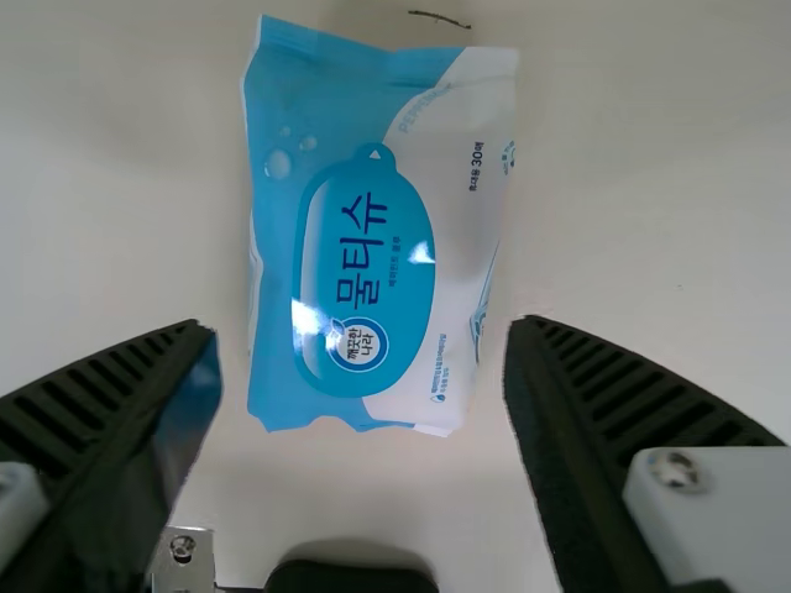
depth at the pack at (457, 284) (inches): 6
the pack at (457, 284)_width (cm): 8
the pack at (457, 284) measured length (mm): 128
